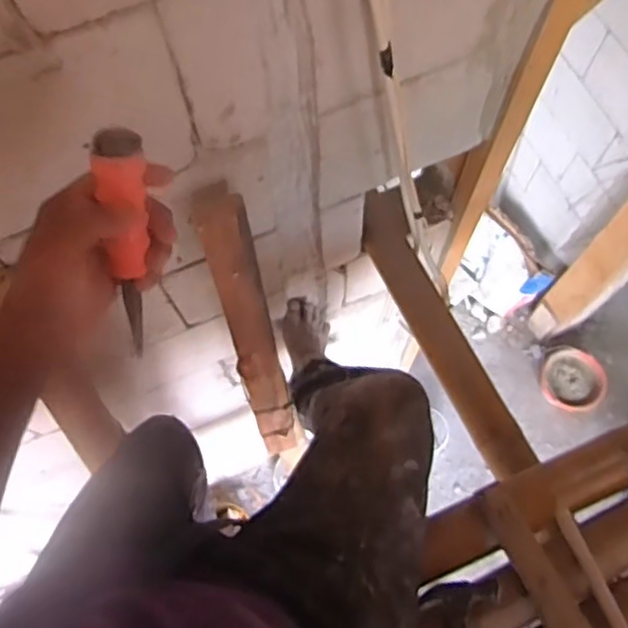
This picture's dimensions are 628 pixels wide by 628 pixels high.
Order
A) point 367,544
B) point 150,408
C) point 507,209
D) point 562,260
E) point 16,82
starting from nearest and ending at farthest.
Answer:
point 16,82
point 367,544
point 150,408
point 562,260
point 507,209

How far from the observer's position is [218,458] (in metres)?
2.17

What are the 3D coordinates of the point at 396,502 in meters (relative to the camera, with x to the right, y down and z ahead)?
(0.083, 0.192, 0.650)

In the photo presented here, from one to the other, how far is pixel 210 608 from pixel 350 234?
0.61 m

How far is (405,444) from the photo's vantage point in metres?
0.69

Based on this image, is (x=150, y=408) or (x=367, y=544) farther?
(x=150, y=408)

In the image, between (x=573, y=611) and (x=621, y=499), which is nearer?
(x=573, y=611)

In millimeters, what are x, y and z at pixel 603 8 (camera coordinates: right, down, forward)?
(727, -767, 1609)

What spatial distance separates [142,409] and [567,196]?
155.1 cm

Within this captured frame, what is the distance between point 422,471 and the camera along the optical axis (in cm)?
69.1

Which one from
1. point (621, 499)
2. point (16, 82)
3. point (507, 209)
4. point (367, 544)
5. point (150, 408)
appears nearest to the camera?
point (16, 82)

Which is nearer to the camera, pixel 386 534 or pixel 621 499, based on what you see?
pixel 386 534

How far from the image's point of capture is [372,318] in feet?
4.33

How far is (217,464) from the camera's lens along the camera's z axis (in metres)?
2.18

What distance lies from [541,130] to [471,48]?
1.53 m

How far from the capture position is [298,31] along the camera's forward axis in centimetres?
53.2

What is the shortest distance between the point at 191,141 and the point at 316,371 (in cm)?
56.2

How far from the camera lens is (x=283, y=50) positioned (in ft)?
1.79

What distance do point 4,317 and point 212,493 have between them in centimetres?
190.2

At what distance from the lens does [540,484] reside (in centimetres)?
74.5

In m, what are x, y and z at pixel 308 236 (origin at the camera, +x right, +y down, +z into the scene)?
(-0.008, -0.108, 0.898)

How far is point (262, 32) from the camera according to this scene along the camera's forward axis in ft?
1.70

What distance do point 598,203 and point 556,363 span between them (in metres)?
0.60
